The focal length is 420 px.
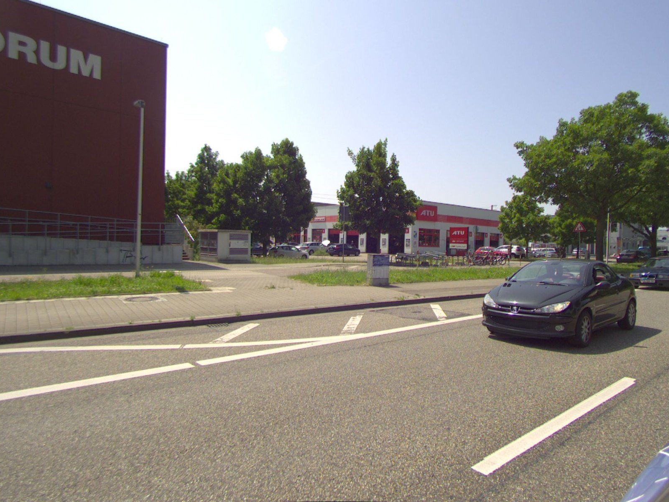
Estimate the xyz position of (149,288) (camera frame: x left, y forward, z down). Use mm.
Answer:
(4916, 11125, 968)

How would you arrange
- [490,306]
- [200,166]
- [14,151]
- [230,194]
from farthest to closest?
[200,166] → [230,194] → [14,151] → [490,306]

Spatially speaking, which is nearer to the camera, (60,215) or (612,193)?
(60,215)

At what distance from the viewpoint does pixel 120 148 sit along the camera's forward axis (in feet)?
74.0

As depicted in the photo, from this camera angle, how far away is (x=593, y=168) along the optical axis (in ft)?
73.4

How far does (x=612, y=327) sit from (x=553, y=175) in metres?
18.8

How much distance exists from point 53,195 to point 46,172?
110 cm

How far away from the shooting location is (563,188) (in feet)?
90.4

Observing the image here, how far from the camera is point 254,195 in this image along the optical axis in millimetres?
31638

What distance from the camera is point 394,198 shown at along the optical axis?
28073 mm

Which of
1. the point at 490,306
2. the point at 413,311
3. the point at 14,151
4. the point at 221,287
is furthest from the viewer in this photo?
the point at 14,151

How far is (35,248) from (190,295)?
12882 mm

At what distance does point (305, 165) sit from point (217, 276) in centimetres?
2035

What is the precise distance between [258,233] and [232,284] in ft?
63.7

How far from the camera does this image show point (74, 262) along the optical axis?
61.2 feet

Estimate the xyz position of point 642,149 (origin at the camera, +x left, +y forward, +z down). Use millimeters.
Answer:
(-16886, 22485, -5319)

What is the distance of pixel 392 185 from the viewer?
27.6 m

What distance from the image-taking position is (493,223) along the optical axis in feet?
213

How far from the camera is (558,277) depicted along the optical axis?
28.0 feet

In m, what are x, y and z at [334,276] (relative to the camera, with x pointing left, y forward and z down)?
(0.00, 15.29, 0.91)

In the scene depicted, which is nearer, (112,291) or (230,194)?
(112,291)

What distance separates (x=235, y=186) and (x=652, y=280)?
2618cm

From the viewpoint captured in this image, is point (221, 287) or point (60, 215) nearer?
point (221, 287)
